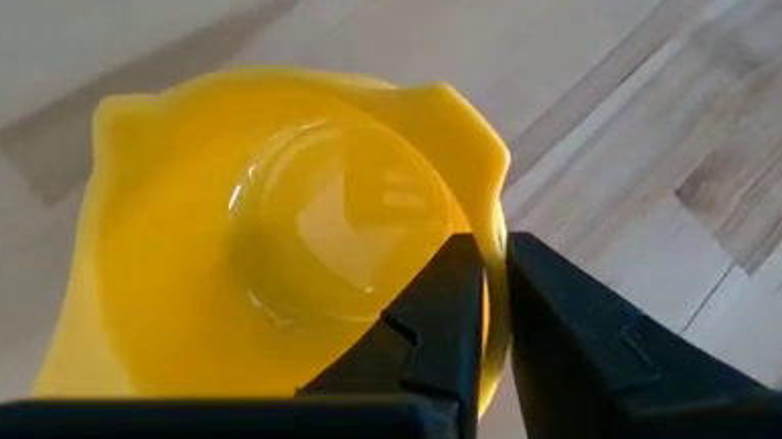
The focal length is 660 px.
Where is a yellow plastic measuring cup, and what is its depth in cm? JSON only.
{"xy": [286, 187], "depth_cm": 12.8}
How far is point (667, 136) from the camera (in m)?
0.260
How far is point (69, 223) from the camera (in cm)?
21.0
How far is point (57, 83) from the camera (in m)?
0.220
